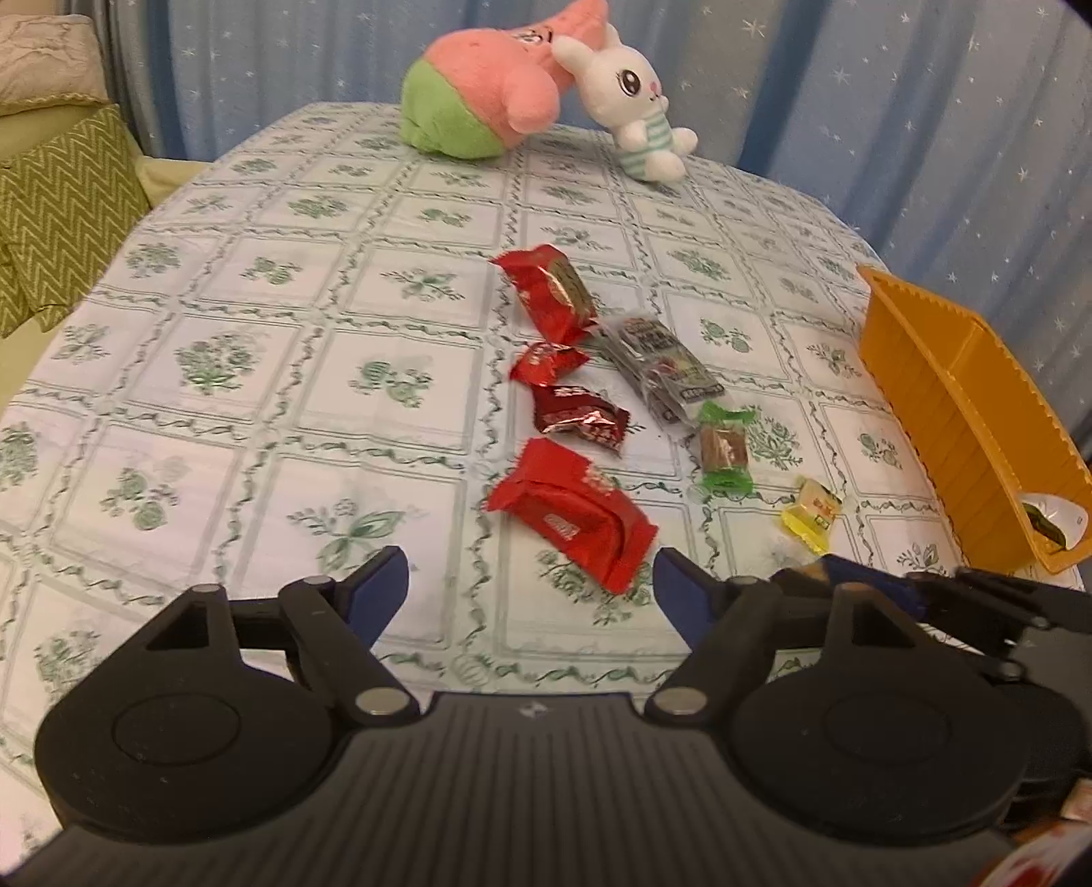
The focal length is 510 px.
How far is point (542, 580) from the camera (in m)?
0.188
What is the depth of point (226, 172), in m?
0.365
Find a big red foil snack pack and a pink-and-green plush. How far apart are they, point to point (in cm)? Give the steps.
Big red foil snack pack: at (572, 514), depth: about 18.6 cm
Pink-and-green plush: at (478, 96), depth: about 36.7 cm
Gap in the image plane: about 32.2 cm
Depth gap = 36.7 - 18.6 = 18.1 cm
Distance = sqrt(gap in the image plane^2 + depth gap^2) = sqrt(32.2^2 + 18.1^2) = 36.9 cm
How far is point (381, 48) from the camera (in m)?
0.654
